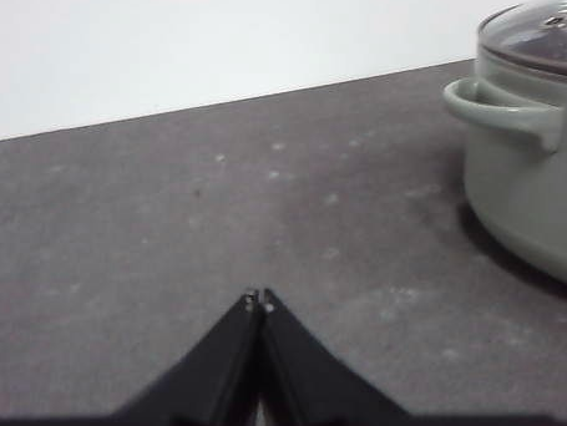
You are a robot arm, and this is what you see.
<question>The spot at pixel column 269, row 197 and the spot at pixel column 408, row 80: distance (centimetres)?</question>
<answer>Close to 34 cm.</answer>
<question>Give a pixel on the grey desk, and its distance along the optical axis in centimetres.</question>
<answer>column 163, row 218, 49 cm</answer>
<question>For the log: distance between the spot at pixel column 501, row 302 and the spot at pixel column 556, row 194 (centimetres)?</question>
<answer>It's about 8 cm.</answer>
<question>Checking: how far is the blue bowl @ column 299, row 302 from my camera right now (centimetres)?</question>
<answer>The camera can't see the blue bowl from here.</answer>
